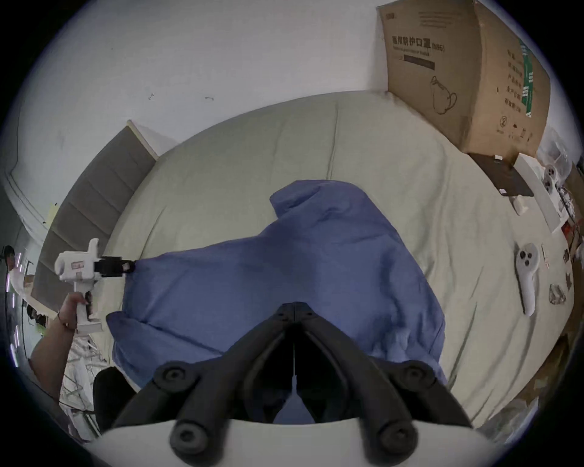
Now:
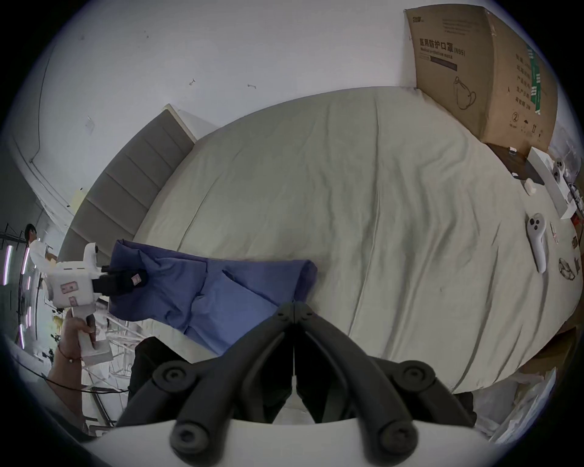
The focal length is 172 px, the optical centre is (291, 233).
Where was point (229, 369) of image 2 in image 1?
on the gripper
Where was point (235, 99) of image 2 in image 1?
[193, 112]
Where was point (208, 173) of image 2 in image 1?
[158, 201]
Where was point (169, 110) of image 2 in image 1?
[130, 126]
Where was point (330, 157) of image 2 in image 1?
[272, 185]
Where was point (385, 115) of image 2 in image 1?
[346, 124]
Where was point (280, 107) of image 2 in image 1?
[237, 119]
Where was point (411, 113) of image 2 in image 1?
[379, 118]
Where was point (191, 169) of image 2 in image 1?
[147, 193]
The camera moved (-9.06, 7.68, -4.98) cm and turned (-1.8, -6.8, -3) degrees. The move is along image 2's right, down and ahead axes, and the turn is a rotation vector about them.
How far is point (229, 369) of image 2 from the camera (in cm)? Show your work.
Same point in image 1: it moves with the camera, so can't triangulate
Depth ≈ 4.4 cm
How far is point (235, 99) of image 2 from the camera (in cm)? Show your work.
Same point in image 1: (193, 112)
Lens distortion: too large to triangulate
Depth ≈ 80.9 cm
